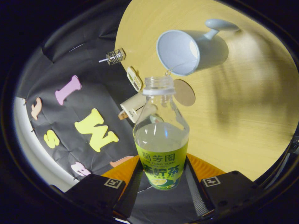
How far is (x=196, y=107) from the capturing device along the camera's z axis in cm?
30.7

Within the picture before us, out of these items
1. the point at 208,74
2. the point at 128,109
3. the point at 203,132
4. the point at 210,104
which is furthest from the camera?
the point at 128,109

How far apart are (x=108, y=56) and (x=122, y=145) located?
791 mm

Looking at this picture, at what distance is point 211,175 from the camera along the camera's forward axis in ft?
0.20

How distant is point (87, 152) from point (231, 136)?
3.409 ft

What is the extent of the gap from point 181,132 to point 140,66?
0.48 metres

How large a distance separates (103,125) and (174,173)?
74.9 cm

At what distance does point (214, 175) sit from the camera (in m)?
0.06

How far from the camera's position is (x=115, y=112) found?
73.9 cm

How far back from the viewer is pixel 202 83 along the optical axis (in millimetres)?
215

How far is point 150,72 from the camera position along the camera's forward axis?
0.43m

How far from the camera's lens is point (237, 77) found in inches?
4.44

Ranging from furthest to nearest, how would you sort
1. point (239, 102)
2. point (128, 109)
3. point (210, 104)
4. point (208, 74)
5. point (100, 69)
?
point (100, 69), point (128, 109), point (210, 104), point (208, 74), point (239, 102)

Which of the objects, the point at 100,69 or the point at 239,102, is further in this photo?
the point at 100,69

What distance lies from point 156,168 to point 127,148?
0.80 metres

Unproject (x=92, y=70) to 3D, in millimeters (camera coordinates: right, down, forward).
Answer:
(-453, -369, 624)

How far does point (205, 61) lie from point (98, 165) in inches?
44.20

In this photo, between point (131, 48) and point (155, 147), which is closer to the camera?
point (155, 147)

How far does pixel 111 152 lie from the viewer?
788 millimetres

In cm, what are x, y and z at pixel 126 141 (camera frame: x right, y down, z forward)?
(-20.0, 28.1, 79.7)

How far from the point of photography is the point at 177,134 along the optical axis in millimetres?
87

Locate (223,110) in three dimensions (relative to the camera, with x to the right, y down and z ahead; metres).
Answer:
(0.180, -0.004, 0.195)
